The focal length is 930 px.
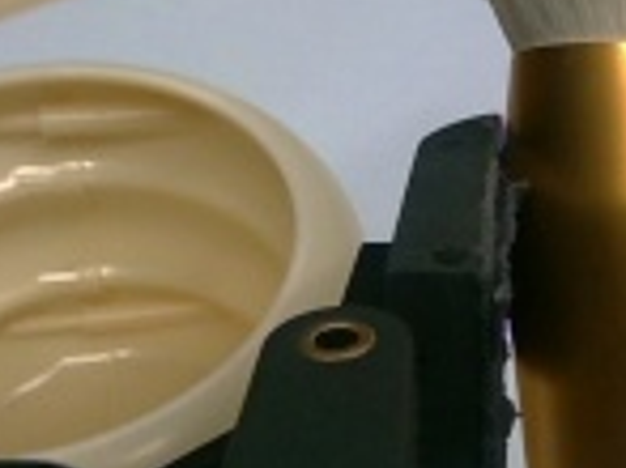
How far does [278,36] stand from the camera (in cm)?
35.9

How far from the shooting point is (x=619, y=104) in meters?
0.080

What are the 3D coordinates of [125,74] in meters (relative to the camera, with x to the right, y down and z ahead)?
(-0.035, -0.031, 0.188)

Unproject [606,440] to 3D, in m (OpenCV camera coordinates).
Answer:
(0.027, 0.019, 0.083)

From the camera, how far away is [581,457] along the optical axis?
0.084m

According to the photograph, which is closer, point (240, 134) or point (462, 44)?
point (240, 134)

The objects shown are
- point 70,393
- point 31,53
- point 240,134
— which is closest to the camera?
point 240,134

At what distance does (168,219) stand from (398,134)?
12.7 cm

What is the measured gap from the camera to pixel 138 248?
224 millimetres

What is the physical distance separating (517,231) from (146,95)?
11.6 centimetres

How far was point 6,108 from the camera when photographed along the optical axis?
7.54 inches

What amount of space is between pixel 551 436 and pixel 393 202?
0.709ft

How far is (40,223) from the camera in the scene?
8.47 inches

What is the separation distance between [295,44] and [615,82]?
28.3cm

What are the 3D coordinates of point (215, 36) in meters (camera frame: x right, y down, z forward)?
(-0.035, -0.074, 0.357)

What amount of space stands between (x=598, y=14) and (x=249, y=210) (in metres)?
0.122

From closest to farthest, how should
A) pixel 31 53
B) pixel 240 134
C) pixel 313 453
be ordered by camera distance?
pixel 313 453
pixel 240 134
pixel 31 53

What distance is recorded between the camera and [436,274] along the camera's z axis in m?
0.070

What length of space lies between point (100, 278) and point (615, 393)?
165 millimetres

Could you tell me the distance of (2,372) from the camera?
23.7 centimetres

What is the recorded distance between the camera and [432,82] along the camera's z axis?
1.121 feet

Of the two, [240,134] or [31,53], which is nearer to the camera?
[240,134]
